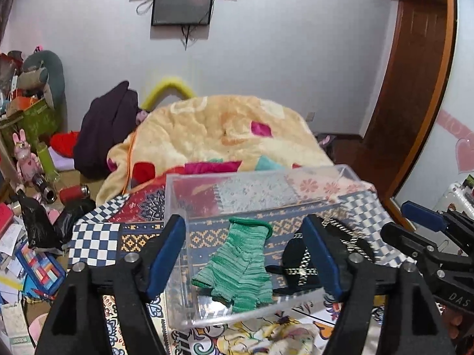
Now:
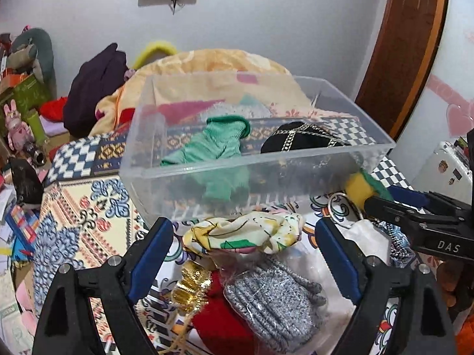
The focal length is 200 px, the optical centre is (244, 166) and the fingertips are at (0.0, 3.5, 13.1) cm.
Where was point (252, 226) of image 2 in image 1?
out of view
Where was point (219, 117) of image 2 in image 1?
[242, 217]
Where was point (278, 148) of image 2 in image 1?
[298, 261]
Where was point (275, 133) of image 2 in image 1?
[295, 237]
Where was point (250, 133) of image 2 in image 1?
[272, 232]
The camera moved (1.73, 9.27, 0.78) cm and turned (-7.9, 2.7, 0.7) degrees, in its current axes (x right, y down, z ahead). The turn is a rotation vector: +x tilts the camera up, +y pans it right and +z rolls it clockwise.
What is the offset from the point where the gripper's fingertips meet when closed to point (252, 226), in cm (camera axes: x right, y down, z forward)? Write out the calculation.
In image 1: out of view, so can't triangulate
Estimated depth: about 10.3 cm
Right of the camera = (x - centre x) * depth / focal length = (252 - 244) * 10.3 / 200 = 0.4 cm
Down from the camera = (y - centre y) * depth / focal length = (226 - 166) * 10.3 / 200 = 3.1 cm
Offset = (right, down, depth) - fingertips = (0.4, 3.1, 10.3) - (0.0, 3.5, 13.1) = (0.4, -0.4, -2.8) cm
If I closed now, would that point be between the fingertips? maybe
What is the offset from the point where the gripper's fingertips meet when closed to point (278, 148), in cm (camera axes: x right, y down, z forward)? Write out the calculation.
In image 1: (298, 261)
Lens distortion: too large to triangulate
Estimated depth: about 21.2 cm
Right of the camera = (x - centre x) * depth / focal length = (278 - 244) * 21.2 / 200 = 3.6 cm
Down from the camera = (y - centre y) * depth / focal length = (148 - 166) * 21.2 / 200 = -1.9 cm
Offset = (right, down, depth) - fingertips = (3.6, -1.9, 21.2) - (0.0, 3.5, 13.1) = (3.6, -5.4, 8.1) cm
If I closed now, would that point be between the fingertips? no
